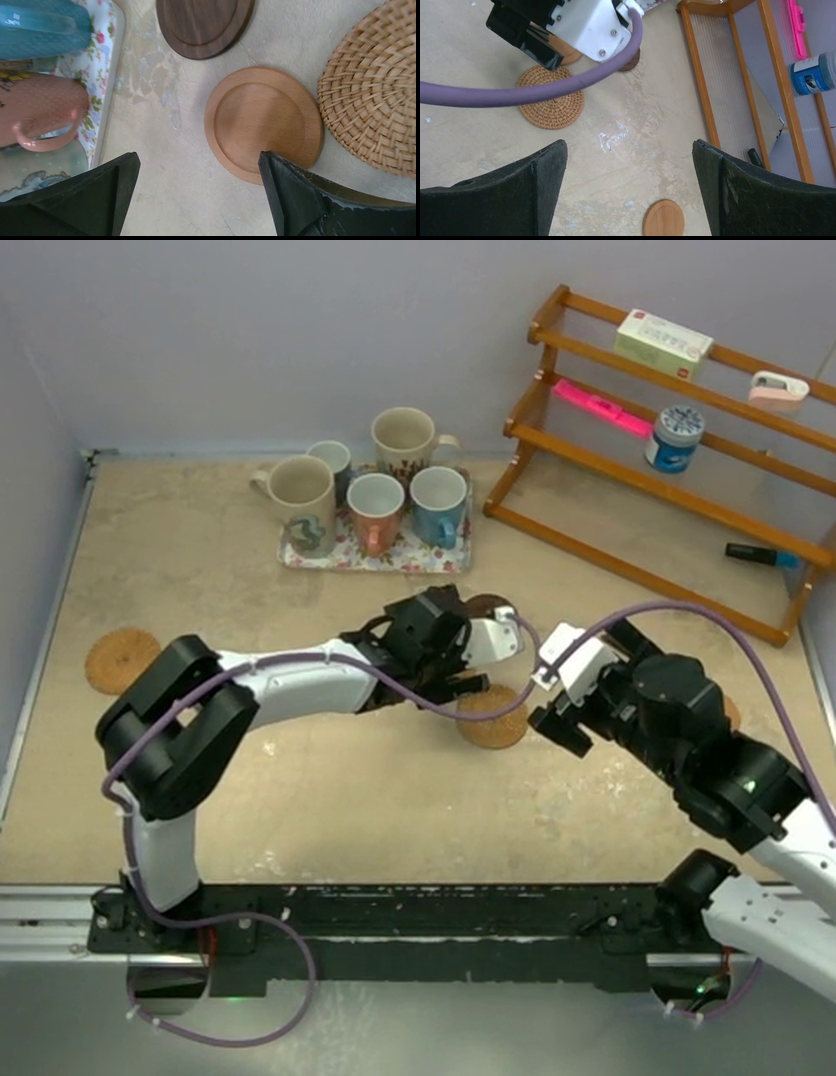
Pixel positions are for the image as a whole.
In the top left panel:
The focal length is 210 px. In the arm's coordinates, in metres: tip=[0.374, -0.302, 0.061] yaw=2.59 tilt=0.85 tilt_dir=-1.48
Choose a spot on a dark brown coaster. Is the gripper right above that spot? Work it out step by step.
Dark brown coaster: pixel (203, 25)
Spot straight below the gripper: (224, 144)
Offset right in the image ≈ -0.017 m
Offset up in the image ≈ 0.094 m
Image right, in the arm's axes = (cos(yaw), sin(yaw)) = (cos(2.59), sin(2.59)) = (-0.852, 0.524)
Image up, in the arm's axes = (-sin(yaw), cos(yaw)) = (-0.524, -0.852)
Move = offset right · image right + offset up · image up = -0.017 · (-0.852, 0.524) + 0.094 · (-0.524, -0.852) = (-0.035, -0.089) m
Target = tip + move = (0.374, -0.302) + (-0.035, -0.089) = (0.339, -0.391) m
Length of the move = √((-0.035)² + (-0.089)²) = 0.096 m
Lined up (within 0.02 m)? 0.096 ≥ 0.02, so no
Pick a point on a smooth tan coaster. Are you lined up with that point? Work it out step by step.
Smooth tan coaster: pixel (265, 123)
Spot straight below the gripper: (224, 144)
Offset right in the image ≈ 0.034 m
Offset up in the image ≈ 0.021 m
Image right, in the arm's axes = (cos(yaw), sin(yaw)) = (cos(2.59), sin(2.59)) = (-0.852, 0.524)
Image up, in the arm's axes = (-sin(yaw), cos(yaw)) = (-0.524, -0.852)
Move = offset right · image right + offset up · image up = 0.034 · (-0.852, 0.524) + 0.021 · (-0.524, -0.852) = (-0.040, 0.000) m
Target = tip + move = (0.374, -0.302) + (-0.040, 0.000) = (0.334, -0.302) m
Length of the move = √((-0.040)² + 0.000²) = 0.040 m
Lined up (within 0.02 m)? 0.040 ≥ 0.02, so no
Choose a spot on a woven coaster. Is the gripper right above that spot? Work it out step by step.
Woven coaster: pixel (373, 94)
Spot straight below the gripper: (224, 144)
Offset right in the image ≈ 0.095 m
Offset up in the image ≈ 0.046 m
Image right, in the arm's axes = (cos(yaw), sin(yaw)) = (cos(2.59), sin(2.59)) = (-0.852, 0.524)
Image up, in the arm's axes = (-sin(yaw), cos(yaw)) = (-0.524, -0.852)
Move = offset right · image right + offset up · image up = 0.095 · (-0.852, 0.524) + 0.046 · (-0.524, -0.852) = (-0.105, 0.011) m
Target = tip + move = (0.374, -0.302) + (-0.105, 0.011) = (0.269, -0.291) m
Length of the move = √((-0.105)² + 0.011²) = 0.106 m
Lined up (within 0.02 m)? 0.106 ≥ 0.02, so no
